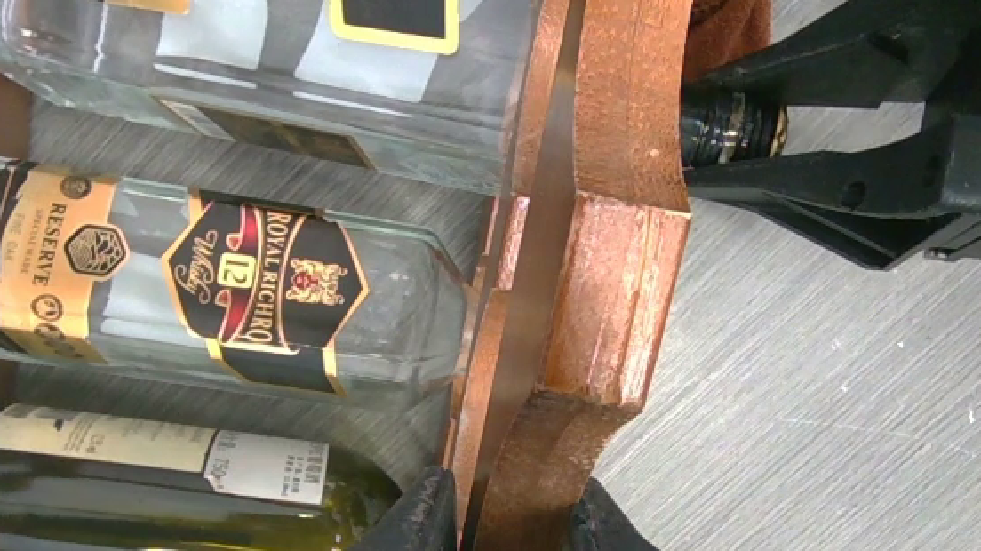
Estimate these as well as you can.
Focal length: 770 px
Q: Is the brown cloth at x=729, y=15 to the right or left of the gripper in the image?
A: Right.
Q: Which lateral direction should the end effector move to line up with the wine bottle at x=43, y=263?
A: Left.
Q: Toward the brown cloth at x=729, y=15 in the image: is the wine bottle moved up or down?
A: Up.
